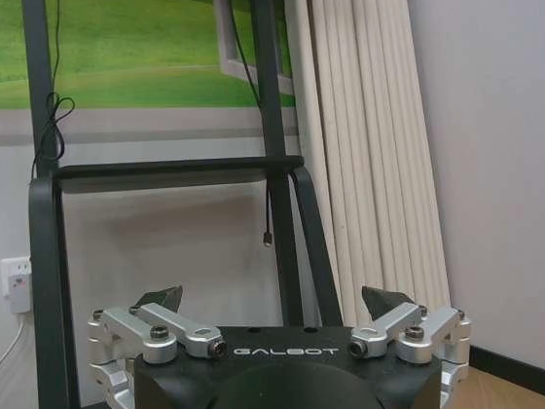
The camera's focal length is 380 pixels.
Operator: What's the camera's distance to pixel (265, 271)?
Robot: 1051mm.
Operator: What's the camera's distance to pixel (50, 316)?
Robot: 594mm.
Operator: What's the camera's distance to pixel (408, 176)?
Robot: 1068mm.
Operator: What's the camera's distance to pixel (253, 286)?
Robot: 1036mm.
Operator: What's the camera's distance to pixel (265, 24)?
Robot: 963mm.
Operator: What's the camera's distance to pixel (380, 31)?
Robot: 1060mm.
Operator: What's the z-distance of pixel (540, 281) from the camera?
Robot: 898mm.
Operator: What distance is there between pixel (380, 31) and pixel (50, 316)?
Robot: 1038mm.
